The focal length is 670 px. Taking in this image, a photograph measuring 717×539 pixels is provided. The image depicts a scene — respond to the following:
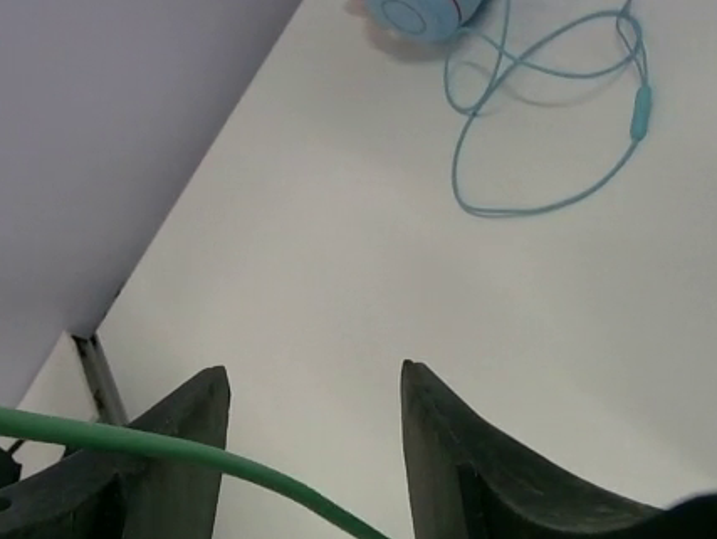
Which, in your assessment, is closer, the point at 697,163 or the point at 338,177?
the point at 697,163

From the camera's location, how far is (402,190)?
0.435 m

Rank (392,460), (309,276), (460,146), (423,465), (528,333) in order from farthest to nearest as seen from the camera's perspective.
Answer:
(309,276) > (460,146) > (392,460) > (528,333) > (423,465)

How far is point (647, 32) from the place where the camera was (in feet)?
1.146

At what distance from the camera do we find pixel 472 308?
1.159ft

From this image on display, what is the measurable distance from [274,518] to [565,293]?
215 millimetres

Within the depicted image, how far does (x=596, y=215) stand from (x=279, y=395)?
22.9cm

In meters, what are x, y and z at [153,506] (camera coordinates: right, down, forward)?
(-0.028, 0.033, 0.089)

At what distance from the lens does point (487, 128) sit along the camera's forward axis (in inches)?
15.85

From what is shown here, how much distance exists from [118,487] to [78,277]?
708 millimetres

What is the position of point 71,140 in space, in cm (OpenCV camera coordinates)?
(-29.4, -13.2, 67.2)

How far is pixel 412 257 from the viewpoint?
1.319ft

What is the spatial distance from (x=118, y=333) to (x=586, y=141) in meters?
0.490

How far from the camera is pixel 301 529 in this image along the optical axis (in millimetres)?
371

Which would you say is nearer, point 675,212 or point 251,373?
point 675,212

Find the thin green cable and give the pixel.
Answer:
(0,420)

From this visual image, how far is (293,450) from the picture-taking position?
1.325 feet

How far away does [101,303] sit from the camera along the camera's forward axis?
75.2 centimetres
